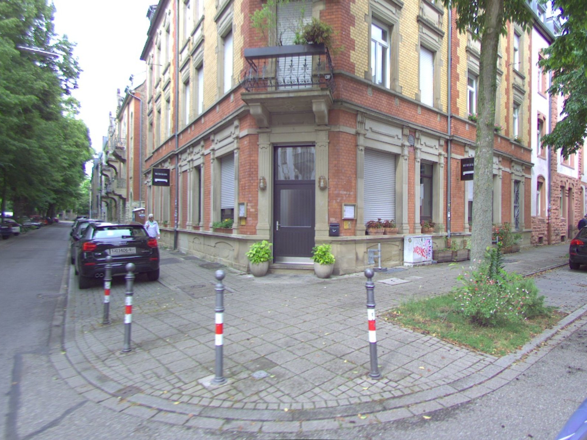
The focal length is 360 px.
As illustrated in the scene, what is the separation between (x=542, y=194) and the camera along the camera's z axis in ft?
67.9

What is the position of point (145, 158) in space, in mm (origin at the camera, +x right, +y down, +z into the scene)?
(-9617, -3824, 24018)

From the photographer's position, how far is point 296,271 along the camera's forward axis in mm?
9559

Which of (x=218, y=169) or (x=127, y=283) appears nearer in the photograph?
(x=127, y=283)

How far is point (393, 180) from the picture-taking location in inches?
441

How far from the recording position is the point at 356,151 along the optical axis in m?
9.69

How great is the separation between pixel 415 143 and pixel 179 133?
10345mm

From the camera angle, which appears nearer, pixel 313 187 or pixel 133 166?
pixel 313 187

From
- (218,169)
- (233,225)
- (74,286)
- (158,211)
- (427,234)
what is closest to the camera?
(74,286)

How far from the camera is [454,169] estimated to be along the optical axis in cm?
1298

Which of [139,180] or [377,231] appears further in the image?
[139,180]

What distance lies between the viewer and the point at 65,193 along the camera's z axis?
6364cm

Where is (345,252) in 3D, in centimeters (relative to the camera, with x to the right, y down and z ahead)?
(135, 82, 946)

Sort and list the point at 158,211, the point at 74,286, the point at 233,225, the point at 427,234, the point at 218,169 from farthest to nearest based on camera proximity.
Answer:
the point at 158,211 > the point at 218,169 > the point at 427,234 > the point at 233,225 > the point at 74,286

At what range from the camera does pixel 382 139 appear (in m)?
10.4

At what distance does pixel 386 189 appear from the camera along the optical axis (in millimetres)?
10973

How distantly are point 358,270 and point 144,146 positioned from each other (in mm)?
19668

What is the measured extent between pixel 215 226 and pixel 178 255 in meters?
3.39

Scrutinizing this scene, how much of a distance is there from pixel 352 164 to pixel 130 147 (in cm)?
2728

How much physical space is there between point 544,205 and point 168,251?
67.8 ft

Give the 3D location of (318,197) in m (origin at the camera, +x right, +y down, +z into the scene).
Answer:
(0.66, -0.57, 9.43)

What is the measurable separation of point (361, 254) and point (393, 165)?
3118 millimetres

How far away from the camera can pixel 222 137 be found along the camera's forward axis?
11533 millimetres
